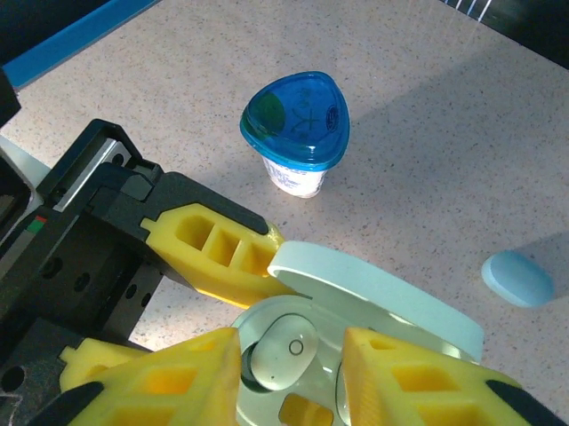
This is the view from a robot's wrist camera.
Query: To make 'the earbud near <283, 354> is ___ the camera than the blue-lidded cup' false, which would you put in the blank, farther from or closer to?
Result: Farther from.
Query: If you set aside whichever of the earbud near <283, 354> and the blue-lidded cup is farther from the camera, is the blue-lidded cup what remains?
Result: No.
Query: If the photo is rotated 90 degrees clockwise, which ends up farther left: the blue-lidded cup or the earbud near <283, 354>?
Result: The earbud.
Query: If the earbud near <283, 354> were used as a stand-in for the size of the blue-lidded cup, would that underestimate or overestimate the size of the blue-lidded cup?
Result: Underestimate.
